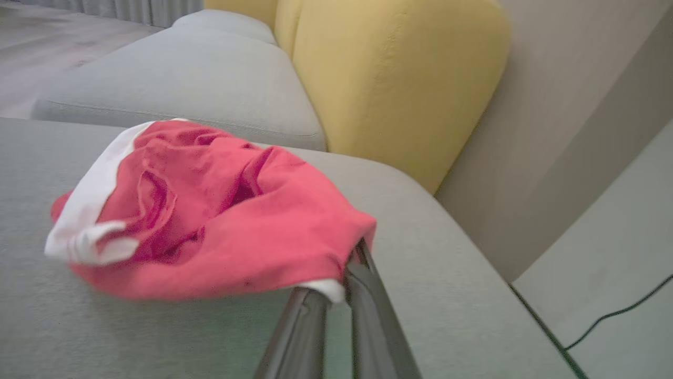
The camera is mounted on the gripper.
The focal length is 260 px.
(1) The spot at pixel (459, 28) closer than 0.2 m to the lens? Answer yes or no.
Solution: No
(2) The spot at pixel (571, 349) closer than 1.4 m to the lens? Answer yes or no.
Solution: Yes
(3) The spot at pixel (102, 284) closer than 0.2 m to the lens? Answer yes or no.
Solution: Yes
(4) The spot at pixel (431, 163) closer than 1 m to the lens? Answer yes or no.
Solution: Yes
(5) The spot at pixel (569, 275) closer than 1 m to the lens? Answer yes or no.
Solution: Yes
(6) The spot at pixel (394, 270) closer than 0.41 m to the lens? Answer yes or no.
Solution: Yes
